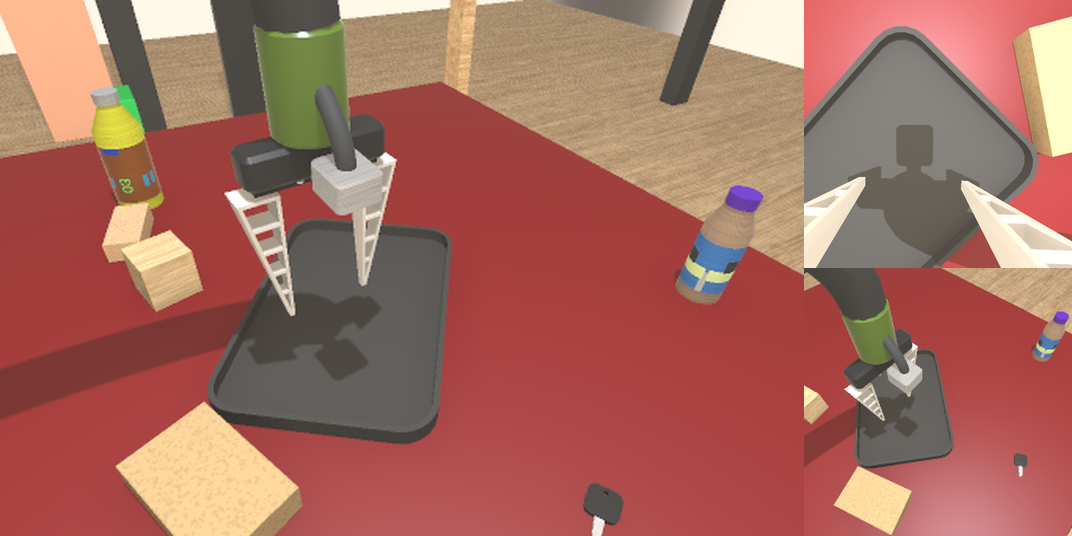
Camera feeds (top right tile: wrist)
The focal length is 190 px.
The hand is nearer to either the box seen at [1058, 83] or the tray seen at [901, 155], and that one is the tray.
